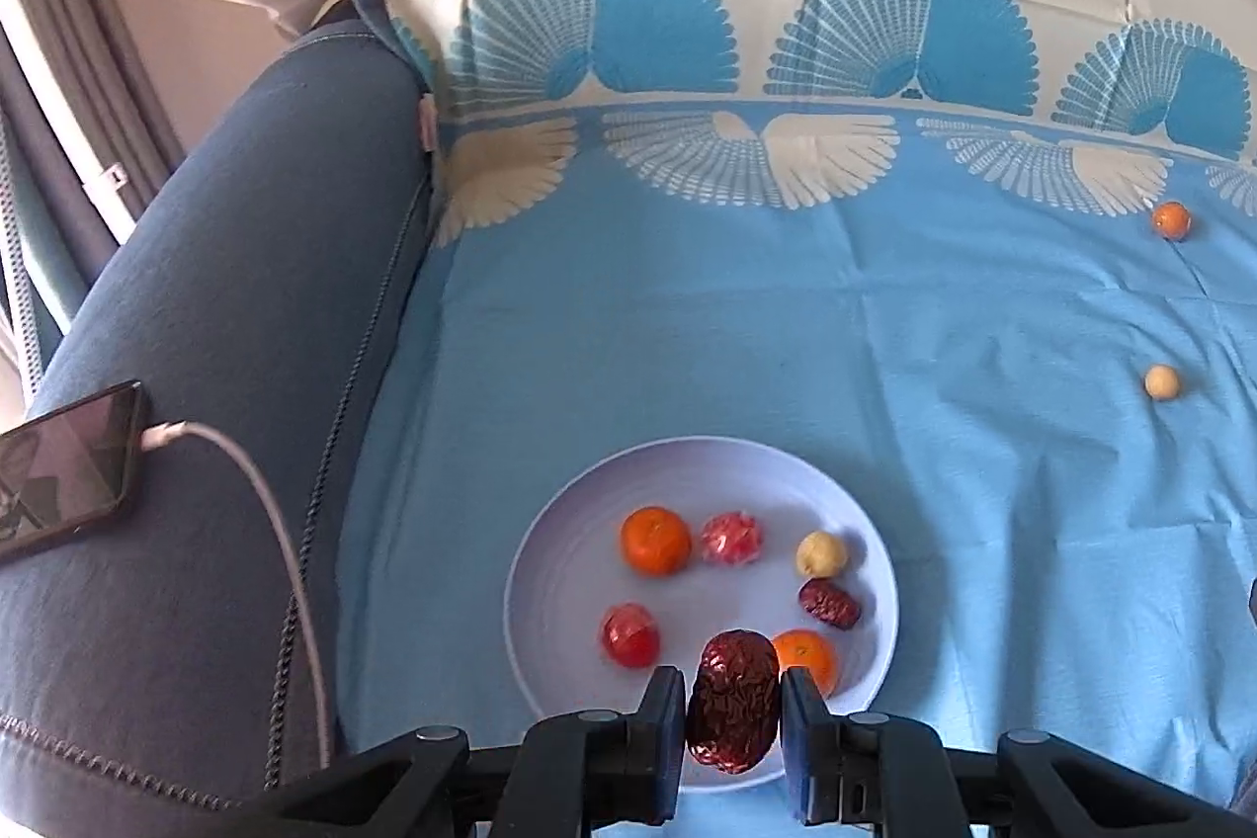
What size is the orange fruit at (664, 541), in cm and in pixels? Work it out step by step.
Actual size ≈ 3.8 cm
Edges: (620, 541), (692, 541)
Apparent size = 692 - 620 = 72 px
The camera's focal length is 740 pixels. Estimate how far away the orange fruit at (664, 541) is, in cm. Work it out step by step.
Distance from the camera = focal length · actual size / apparent size = 740 · 3.8 / 72 = 39.1 cm
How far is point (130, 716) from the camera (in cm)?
21.5
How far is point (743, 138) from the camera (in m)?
0.616
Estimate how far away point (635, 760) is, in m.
0.101
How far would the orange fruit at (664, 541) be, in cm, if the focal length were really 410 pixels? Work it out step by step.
Distance from the camera = focal length · actual size / apparent size = 410 · 3.8 / 72 = 21.6 cm
